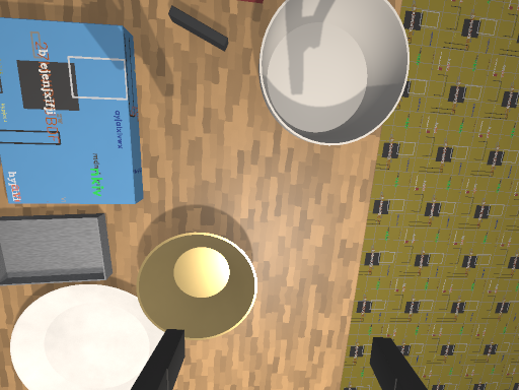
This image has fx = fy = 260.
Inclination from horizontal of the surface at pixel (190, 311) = 50°
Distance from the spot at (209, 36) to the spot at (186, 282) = 30 cm
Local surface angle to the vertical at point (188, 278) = 90°
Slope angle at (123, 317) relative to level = 0°
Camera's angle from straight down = 13°
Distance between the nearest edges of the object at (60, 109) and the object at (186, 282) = 5 cm
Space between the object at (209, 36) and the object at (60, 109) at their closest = 5 cm
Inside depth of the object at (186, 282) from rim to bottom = 4 cm
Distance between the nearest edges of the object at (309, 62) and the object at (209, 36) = 4 cm
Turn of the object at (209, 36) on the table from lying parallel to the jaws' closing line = 25°
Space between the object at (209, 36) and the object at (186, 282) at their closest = 20 cm
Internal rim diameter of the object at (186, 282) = 14 cm
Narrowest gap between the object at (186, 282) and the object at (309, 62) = 14 cm
